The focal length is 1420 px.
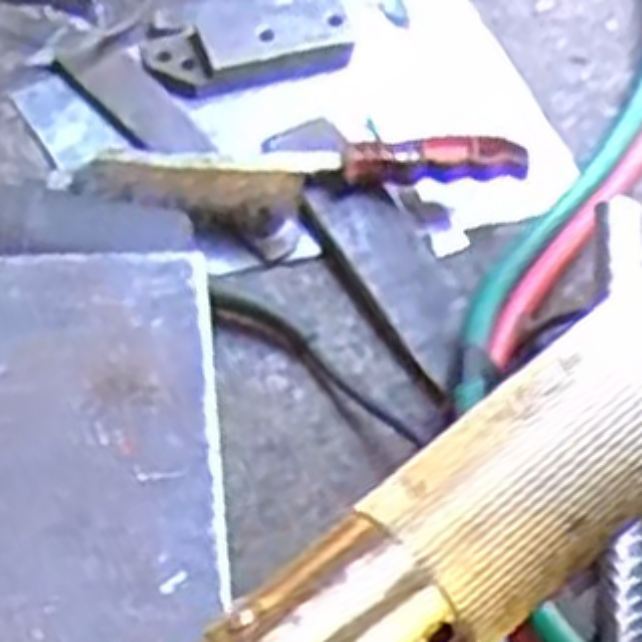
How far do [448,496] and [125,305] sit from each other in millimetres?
218

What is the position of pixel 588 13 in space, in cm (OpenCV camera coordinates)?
(16.0, -18.4, 85.1)

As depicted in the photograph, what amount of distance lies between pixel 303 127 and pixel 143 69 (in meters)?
0.098

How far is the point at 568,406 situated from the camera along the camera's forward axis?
20.4 centimetres

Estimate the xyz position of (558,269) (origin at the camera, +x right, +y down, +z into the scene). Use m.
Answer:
(0.119, -0.026, 0.716)

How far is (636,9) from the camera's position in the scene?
33.72 inches

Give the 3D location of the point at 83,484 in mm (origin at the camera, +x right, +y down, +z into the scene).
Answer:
(-62, 43, 372)

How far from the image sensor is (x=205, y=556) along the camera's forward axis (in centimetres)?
36.4

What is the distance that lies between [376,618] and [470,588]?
0.044 feet

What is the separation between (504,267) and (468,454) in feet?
1.674

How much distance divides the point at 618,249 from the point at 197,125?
241 millimetres

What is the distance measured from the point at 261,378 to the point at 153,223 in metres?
0.091

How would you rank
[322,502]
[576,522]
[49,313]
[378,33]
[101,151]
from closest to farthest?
[576,522] < [49,313] < [322,502] < [101,151] < [378,33]

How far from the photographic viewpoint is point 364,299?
0.720 metres

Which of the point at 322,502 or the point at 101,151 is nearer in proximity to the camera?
the point at 322,502

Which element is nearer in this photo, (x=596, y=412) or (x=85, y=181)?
(x=596, y=412)

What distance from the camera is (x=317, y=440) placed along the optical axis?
671mm

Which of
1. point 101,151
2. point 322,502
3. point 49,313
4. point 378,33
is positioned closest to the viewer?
point 49,313

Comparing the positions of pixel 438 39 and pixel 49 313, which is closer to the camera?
pixel 49 313

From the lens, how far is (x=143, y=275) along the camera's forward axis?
1.339 ft

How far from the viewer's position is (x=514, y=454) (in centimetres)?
20.1

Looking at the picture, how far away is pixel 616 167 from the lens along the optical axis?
2.501 feet

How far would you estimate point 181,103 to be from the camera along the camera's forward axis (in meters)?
0.781
